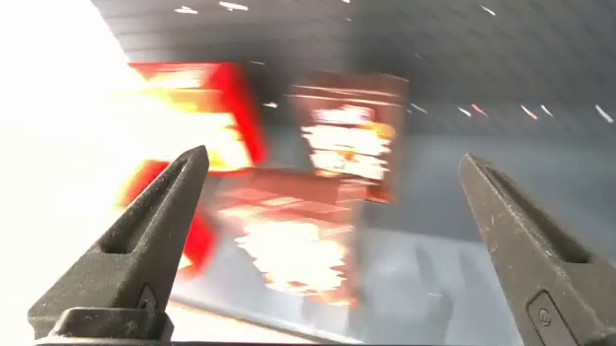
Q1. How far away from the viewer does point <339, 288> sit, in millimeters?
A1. 289

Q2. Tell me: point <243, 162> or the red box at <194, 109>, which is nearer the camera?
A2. red box at <194, 109>

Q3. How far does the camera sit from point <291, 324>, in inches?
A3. 12.4

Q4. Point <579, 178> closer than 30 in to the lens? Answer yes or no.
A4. yes

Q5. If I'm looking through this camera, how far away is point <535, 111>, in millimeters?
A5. 397

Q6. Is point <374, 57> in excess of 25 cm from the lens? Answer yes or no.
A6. yes

